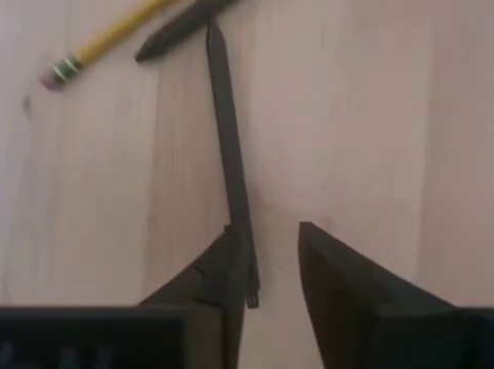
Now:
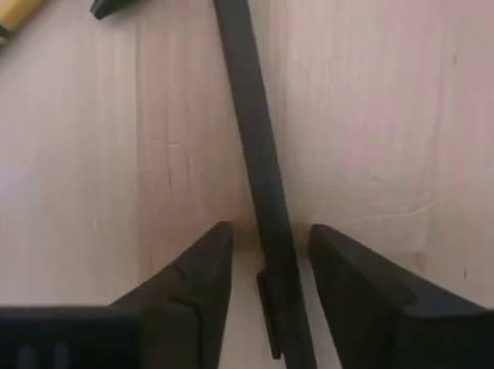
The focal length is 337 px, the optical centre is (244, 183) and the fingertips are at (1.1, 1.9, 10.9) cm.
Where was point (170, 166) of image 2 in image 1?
[173, 167]
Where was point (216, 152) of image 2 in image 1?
[204, 158]
